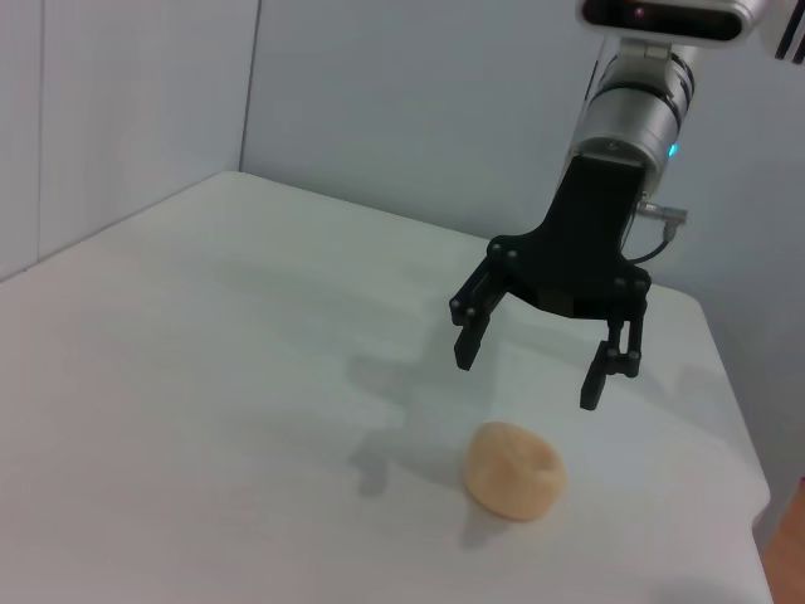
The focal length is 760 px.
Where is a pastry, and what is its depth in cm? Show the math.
Position in the image: (513, 471)
Endpoints: (467, 448), (559, 498)
Apparent span = √((559 - 467)² + (498 - 448)²) = 105 px
Physical span ≈ 6.2 cm
Distance from the camera = focal length · physical span / apparent span = 760 · 6.2 / 105 = 44.9 cm
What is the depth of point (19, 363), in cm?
48.8
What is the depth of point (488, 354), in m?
0.64
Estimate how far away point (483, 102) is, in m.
0.84
